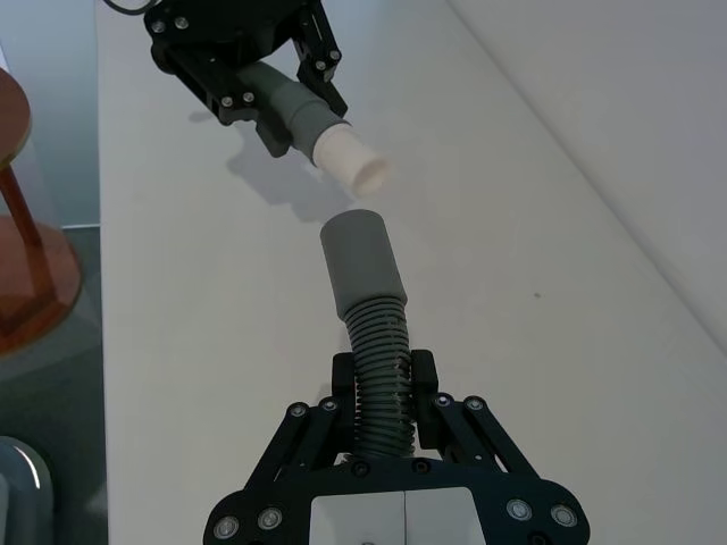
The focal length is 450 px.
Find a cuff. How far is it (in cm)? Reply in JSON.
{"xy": [358, 265], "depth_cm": 16.3}
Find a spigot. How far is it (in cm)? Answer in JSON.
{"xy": [353, 162], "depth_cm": 19.9}
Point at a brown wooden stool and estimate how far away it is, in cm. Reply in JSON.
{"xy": [28, 217], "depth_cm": 102.9}
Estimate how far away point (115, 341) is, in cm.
26.1
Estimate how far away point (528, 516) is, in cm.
9.9
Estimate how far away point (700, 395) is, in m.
0.347
